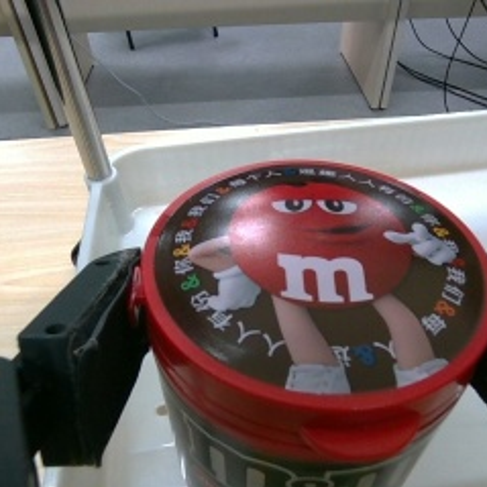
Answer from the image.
| estimated width of the red lid at pixel x=318, y=278 | 5.6 centimeters |
| depth of the red lid at pixel x=318, y=278 | 7.4 centimeters |
